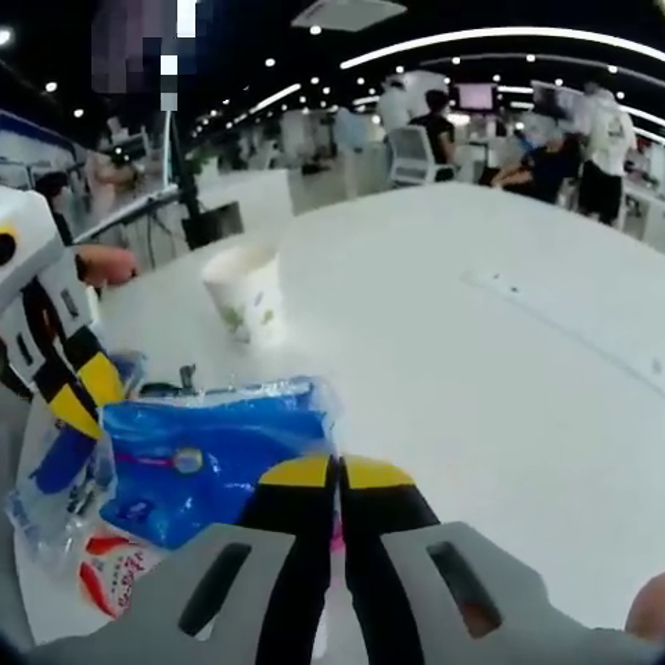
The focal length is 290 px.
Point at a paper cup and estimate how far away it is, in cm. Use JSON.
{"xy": [234, 283], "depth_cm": 21.4}
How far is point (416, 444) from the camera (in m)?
0.168
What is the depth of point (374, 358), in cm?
23.6
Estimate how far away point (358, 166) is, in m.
3.865
